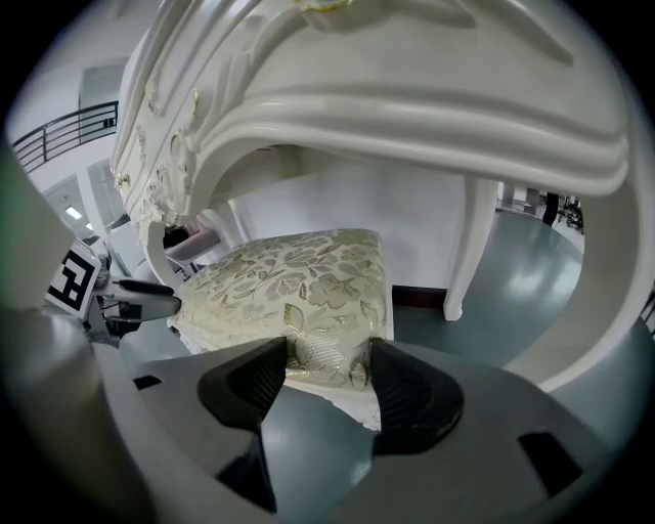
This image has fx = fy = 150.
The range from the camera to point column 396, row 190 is 385mm.
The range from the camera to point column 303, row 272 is 130mm.
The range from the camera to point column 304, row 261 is 140mm.
